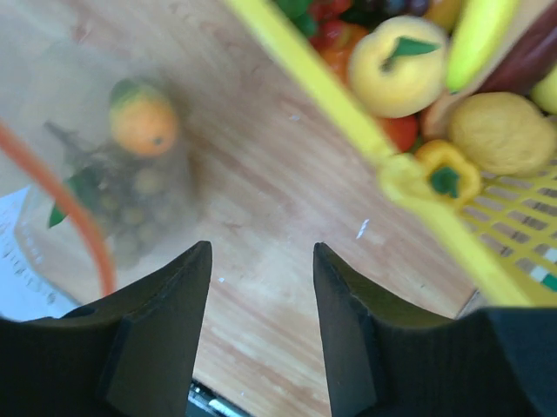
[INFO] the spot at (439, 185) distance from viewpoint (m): 0.32
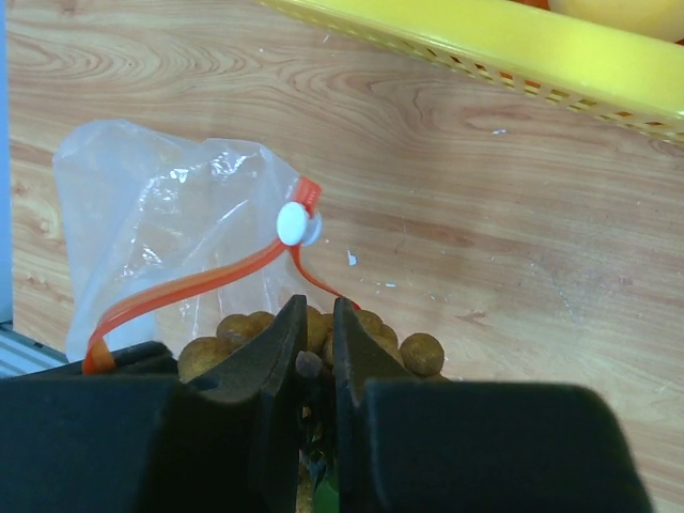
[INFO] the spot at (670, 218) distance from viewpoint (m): 0.28
